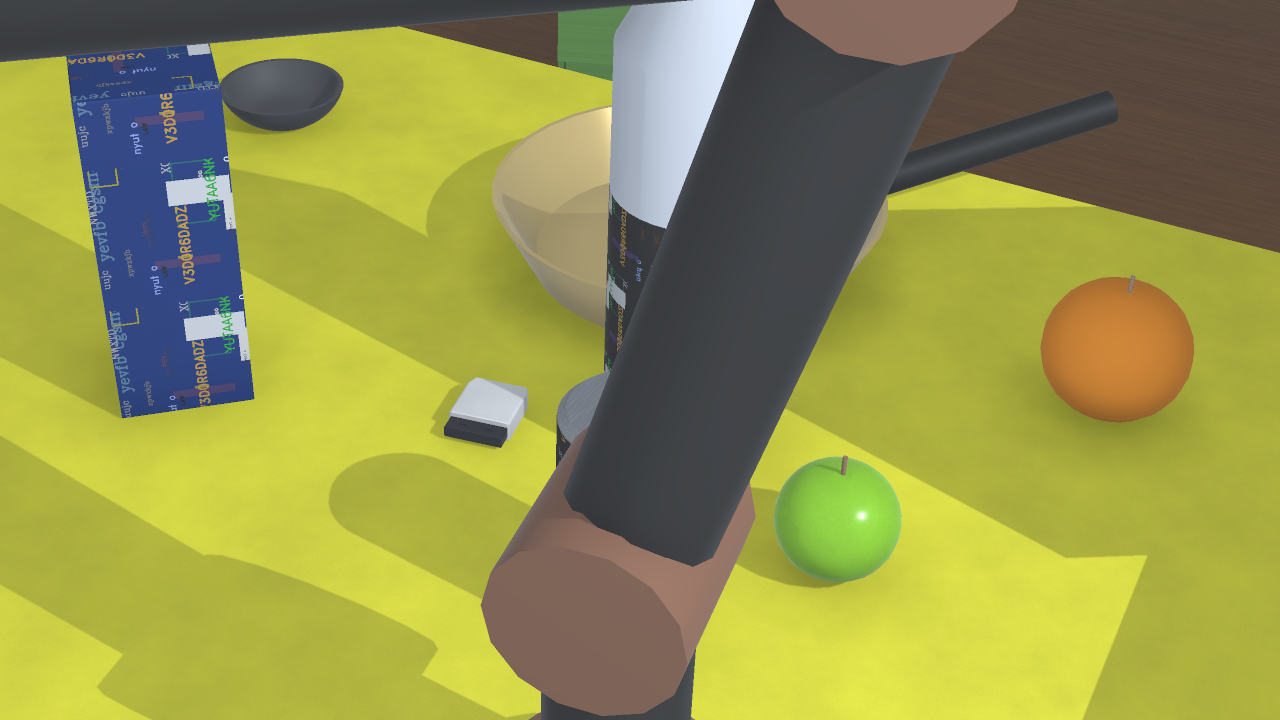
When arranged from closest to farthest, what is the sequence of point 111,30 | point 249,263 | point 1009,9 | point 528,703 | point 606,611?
point 1009,9, point 111,30, point 606,611, point 528,703, point 249,263

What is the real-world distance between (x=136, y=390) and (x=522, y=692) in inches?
11.49

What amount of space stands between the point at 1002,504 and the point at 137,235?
0.463 m

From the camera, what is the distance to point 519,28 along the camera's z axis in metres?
3.527

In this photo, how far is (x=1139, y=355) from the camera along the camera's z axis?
0.970 meters

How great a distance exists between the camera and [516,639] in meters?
0.663

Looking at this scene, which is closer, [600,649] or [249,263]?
[600,649]

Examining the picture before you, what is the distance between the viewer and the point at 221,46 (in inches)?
53.28

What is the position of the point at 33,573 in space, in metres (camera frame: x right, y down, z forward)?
(-0.293, 0.103, 0.890)

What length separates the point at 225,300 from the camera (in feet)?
3.170

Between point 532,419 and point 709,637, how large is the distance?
0.188 meters

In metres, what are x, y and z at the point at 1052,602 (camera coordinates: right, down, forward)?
(0.201, 0.118, 0.898)

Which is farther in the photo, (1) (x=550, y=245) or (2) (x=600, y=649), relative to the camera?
(1) (x=550, y=245)

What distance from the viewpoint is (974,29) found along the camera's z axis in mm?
477

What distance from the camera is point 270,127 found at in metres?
1.235

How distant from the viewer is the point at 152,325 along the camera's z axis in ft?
3.156

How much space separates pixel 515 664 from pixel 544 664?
1.2cm
